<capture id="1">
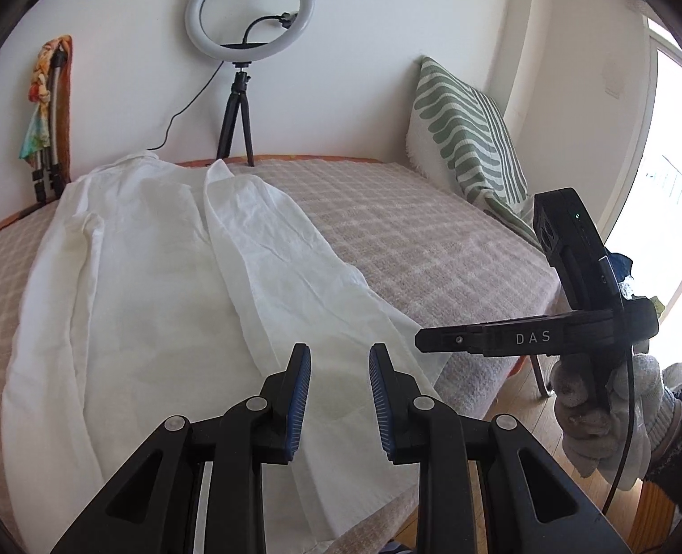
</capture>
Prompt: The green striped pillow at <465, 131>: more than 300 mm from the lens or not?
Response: Yes

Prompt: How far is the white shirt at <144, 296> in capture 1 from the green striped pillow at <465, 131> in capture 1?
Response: 854 mm

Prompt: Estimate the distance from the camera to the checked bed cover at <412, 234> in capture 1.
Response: 396 mm

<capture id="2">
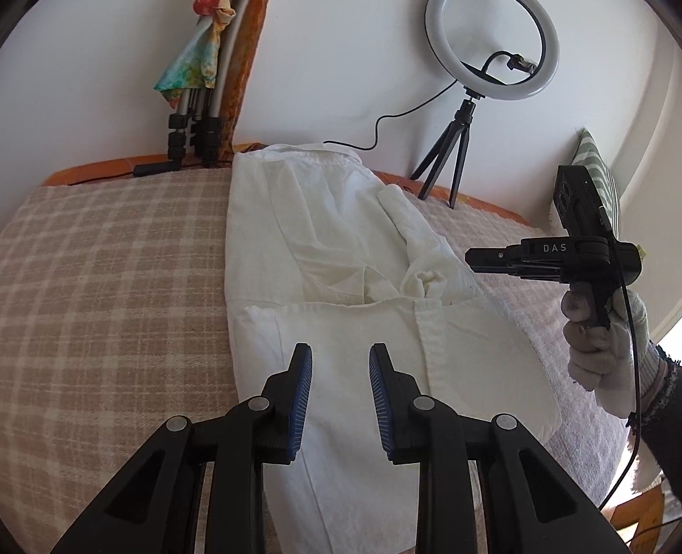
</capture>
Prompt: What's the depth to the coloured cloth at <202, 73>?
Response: 225 mm

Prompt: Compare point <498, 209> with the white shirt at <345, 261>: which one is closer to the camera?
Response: The white shirt at <345, 261>

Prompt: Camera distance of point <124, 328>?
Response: 144 mm

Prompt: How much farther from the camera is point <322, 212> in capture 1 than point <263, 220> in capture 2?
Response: 156 mm

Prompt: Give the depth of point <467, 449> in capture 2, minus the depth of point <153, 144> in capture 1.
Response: -366 mm

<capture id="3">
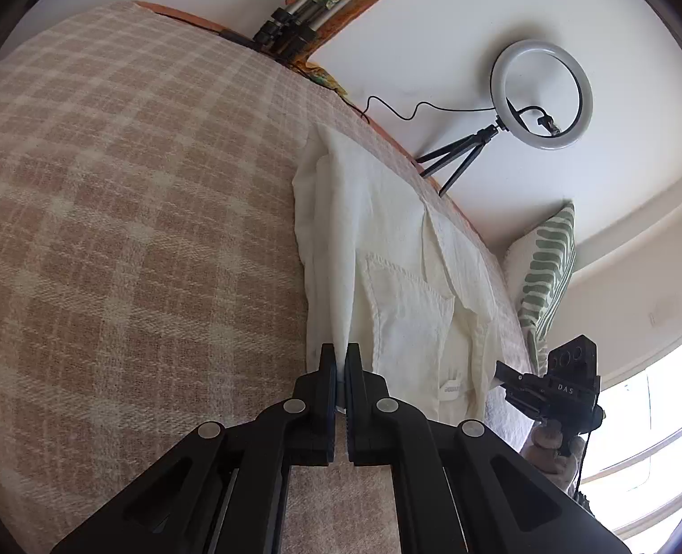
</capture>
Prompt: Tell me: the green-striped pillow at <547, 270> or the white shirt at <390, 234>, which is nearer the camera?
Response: The white shirt

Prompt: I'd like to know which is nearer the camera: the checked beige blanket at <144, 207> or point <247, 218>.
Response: The checked beige blanket at <144, 207>

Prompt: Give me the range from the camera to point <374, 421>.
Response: 71 mm

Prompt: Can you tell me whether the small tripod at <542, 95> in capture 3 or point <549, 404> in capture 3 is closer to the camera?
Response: Point <549, 404> in capture 3

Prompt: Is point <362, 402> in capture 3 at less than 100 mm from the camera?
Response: Yes

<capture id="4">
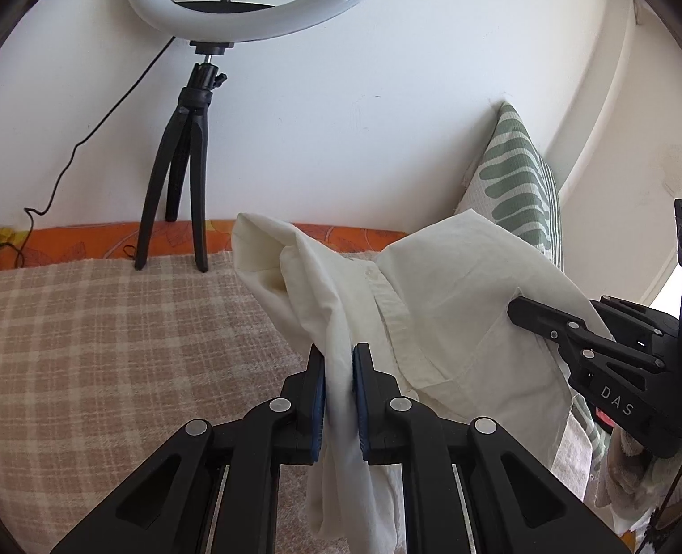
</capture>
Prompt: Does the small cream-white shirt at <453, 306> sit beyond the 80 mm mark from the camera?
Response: Yes

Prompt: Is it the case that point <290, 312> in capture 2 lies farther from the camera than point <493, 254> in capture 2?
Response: No

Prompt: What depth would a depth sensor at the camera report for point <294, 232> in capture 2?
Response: 224 mm

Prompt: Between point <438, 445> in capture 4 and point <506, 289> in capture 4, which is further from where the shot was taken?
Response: Point <506, 289> in capture 4

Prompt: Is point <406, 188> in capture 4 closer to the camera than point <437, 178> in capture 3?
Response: Yes

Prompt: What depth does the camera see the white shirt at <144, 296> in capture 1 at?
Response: 183 mm

